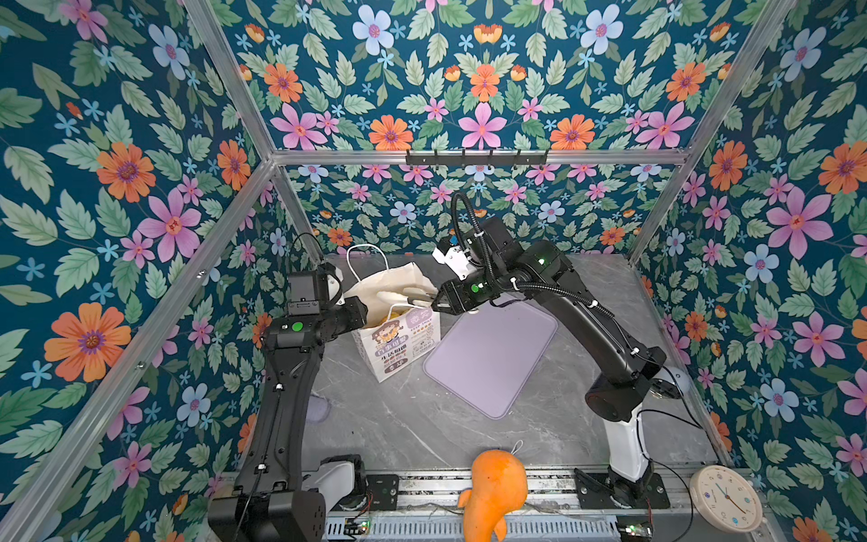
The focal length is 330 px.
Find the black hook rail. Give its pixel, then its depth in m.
(436, 159), 0.936 m
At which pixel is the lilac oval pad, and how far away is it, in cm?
(319, 408), 85.9 cm
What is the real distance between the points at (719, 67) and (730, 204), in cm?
32.6
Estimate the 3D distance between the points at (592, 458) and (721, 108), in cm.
92.9
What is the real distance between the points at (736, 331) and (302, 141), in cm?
125.2
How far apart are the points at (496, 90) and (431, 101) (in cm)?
16.6
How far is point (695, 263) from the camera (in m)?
0.956
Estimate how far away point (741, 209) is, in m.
0.797
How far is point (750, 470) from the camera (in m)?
0.785
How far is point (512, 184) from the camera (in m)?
1.043
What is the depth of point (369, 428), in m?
0.859
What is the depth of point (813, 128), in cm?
63.3
